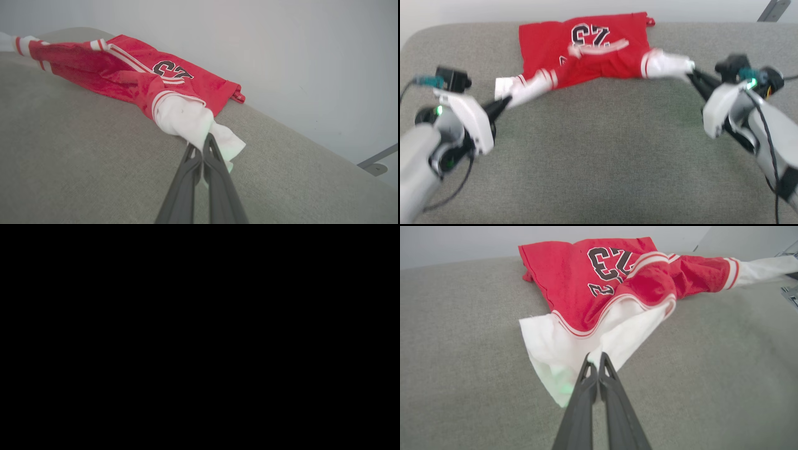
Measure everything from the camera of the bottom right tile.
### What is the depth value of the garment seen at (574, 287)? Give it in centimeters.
25.7 centimeters

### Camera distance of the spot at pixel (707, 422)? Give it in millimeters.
224 millimeters

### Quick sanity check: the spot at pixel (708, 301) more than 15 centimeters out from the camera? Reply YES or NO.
YES

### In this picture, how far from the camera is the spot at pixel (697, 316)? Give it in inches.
12.1 inches

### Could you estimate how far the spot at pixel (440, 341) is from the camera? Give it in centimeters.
21.3 centimeters

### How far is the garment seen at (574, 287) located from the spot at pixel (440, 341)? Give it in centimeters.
21.3 centimeters

